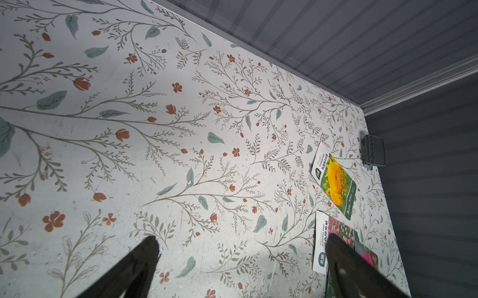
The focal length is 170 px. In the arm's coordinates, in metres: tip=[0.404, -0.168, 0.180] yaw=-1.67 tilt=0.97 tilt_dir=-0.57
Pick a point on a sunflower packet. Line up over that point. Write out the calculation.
Sunflower packet: at (332, 178)
Going straight down, the gripper lands at: (172, 227)
Error right in the image ≈ 0.390 m
Error up in the image ≈ 0.097 m
Image right, in the arm's axes = (cos(yaw), sin(yaw)) = (cos(-1.67), sin(-1.67)) = (-0.099, -0.995)
Image up, in the arm's axes = (-sin(yaw), cos(yaw)) = (0.995, -0.099)
Move = error right × image right + error up × image up = 0.390 × (-0.099, -0.995) + 0.097 × (0.995, -0.099) = (0.058, -0.398) m
Goal = tip + move = (0.404, -0.168) + (0.058, -0.398) = (0.462, -0.566) m
Distance to move = √(0.058² + (-0.398)²) = 0.402 m
Lined up already (within 0.02 m)? 0.402 ≥ 0.02, so no
